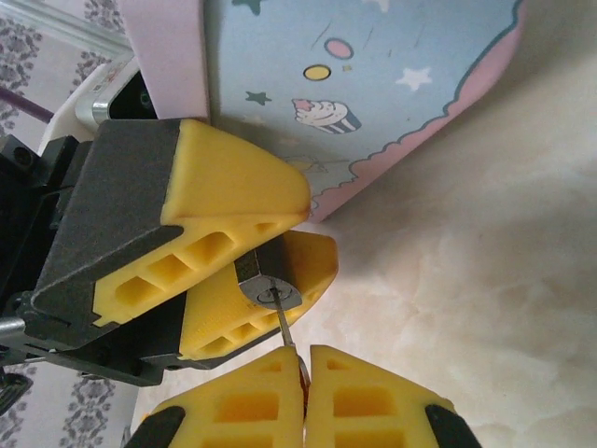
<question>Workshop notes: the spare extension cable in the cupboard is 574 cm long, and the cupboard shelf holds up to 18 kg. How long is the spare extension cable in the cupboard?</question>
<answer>The spare extension cable is 574 cm long.</answer>
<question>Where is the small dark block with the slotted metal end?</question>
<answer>It is held between the yellow fingers of the other gripper.</answer>
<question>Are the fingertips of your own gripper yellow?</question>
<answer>Yes, the fingertips of your gripper are yellow.</answer>
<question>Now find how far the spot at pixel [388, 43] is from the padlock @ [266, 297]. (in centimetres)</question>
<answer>Just about 7.4 cm.</answer>
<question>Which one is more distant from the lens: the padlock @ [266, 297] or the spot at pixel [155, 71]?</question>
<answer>The padlock @ [266, 297], it's more distant.</answer>
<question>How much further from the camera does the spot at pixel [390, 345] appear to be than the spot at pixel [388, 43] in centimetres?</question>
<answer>7.5 cm.</answer>
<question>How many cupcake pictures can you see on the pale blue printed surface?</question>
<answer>One cupcake picture.</answer>
